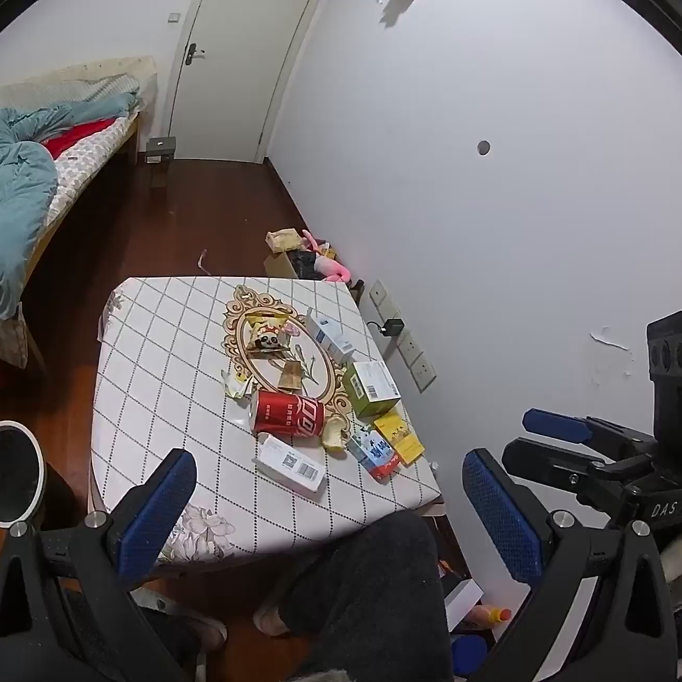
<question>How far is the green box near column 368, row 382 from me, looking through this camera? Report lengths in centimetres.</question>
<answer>~56.3 cm.</answer>
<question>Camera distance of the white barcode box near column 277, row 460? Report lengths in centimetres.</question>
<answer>~44.6 cm.</answer>
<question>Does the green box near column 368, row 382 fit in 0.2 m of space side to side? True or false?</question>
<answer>True.</answer>
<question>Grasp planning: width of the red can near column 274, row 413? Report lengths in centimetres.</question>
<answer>~6.0 cm.</answer>
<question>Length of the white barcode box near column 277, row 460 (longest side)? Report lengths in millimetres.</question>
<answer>~105 mm.</answer>
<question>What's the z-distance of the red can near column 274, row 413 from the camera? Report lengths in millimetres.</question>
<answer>~466 mm.</answer>
